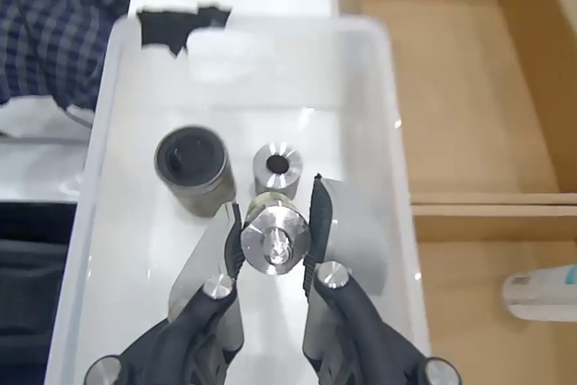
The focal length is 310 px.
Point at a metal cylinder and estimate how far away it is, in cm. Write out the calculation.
Position in the image: (191, 158)
Opposite edges: (170, 190), (225, 148)
Size in the image = sqrt((225 - 170)^2 + (190 - 148)^2) = 69 px
Actual size: about 4.7 cm
Depth = focal length * actual size / size in the image = 310 * 4.7 / 69 = 21.1 cm
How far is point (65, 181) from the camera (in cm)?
52.2
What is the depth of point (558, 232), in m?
0.254
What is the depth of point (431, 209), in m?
0.213
